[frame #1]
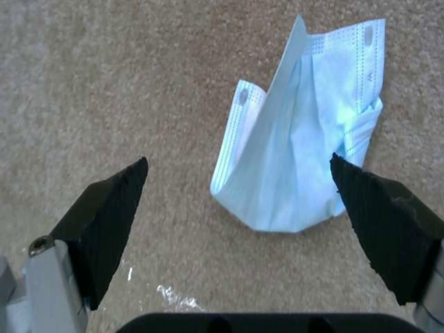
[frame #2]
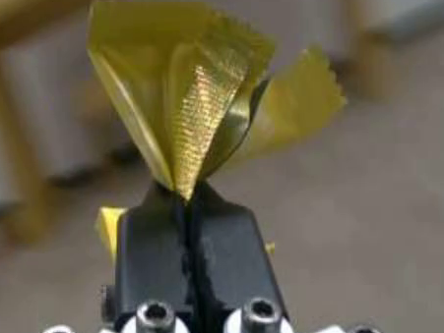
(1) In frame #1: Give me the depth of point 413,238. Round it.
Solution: 3 in
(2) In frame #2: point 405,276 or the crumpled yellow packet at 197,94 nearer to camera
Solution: the crumpled yellow packet at 197,94
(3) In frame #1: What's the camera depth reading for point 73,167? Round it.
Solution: 7 in
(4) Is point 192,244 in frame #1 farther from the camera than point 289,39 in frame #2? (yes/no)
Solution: no
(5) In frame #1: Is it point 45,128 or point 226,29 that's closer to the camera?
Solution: point 226,29
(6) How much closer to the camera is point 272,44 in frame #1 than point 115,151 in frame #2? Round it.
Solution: 81 in
